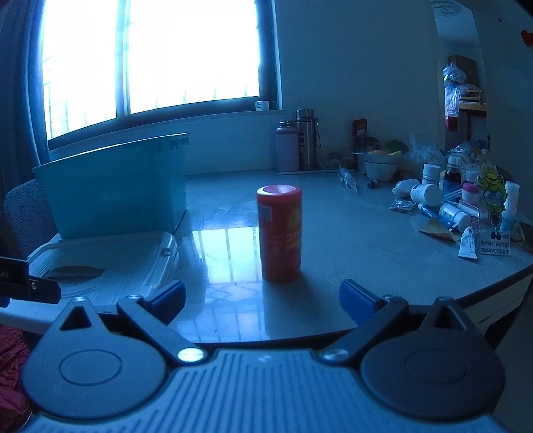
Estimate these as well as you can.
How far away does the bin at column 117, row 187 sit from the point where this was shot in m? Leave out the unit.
0.349
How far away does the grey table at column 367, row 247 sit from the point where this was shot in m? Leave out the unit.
0.347
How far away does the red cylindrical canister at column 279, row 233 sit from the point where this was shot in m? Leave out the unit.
0.257
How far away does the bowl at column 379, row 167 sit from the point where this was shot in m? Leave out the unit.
0.696
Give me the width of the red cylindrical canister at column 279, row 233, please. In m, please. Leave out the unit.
0.046
